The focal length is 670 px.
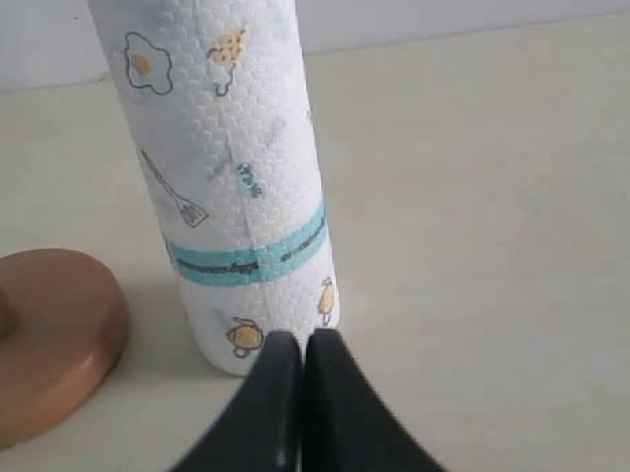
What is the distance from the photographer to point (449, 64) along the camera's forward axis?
61.8 centimetres

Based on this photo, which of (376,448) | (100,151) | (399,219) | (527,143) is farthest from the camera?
(100,151)

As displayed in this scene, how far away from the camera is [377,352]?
35.3 centimetres

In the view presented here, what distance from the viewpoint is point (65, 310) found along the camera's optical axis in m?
0.378

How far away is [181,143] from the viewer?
0.269 m

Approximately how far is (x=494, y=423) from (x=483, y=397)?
0.047 feet

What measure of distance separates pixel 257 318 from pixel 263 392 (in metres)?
0.235

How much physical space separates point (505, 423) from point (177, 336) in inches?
7.10

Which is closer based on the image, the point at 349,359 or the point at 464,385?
the point at 349,359

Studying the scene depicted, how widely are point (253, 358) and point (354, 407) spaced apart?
258 mm

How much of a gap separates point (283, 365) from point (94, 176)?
0.477 metres

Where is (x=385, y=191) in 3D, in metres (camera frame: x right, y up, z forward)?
(0.049, 0.031, 0.468)

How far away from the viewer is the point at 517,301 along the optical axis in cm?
36.8

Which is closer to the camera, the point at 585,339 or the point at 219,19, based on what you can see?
the point at 219,19

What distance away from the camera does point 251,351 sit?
13.40 inches

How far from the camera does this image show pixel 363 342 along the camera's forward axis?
36.0cm

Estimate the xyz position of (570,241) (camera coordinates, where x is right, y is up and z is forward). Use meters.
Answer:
(0.151, -0.003, 0.401)

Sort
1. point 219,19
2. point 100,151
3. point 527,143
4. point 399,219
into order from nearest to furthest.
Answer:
point 219,19 < point 399,219 < point 527,143 < point 100,151

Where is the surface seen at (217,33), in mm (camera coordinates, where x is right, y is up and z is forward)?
(-36, 75, 244)

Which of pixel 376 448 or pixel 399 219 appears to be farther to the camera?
pixel 399 219

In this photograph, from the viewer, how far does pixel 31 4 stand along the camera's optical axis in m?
0.645

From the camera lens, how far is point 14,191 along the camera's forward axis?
53.9 centimetres

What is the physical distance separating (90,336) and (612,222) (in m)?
0.309
